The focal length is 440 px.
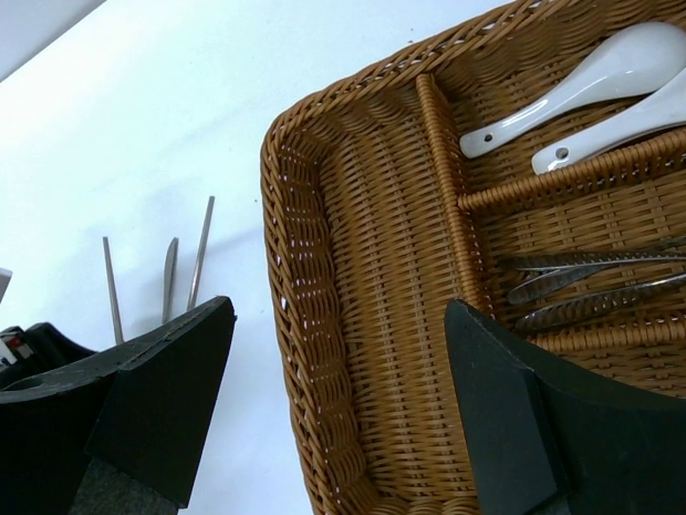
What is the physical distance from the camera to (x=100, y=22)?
0.542 meters

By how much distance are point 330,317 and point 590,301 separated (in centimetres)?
17.0

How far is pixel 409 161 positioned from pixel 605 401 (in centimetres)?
27.2

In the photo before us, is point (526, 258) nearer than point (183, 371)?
No

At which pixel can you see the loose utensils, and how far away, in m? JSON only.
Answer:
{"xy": [168, 278], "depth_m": 0.434}

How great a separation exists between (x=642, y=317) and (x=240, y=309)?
0.299m

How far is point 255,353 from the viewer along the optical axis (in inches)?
14.76

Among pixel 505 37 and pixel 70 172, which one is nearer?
pixel 505 37

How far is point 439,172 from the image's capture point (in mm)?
249

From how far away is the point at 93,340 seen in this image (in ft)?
1.583

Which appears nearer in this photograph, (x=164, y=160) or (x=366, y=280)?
(x=366, y=280)

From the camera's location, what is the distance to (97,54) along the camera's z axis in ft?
1.762

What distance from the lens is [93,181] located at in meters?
0.512

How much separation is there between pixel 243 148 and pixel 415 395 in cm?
26.4

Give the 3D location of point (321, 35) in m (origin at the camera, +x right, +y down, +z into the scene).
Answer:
(-0.019, -0.193, 0.374)

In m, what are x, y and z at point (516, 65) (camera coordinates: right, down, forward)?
(0.112, -0.123, 0.274)

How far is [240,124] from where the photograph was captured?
1.343 ft

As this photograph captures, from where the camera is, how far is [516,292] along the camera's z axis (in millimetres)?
271
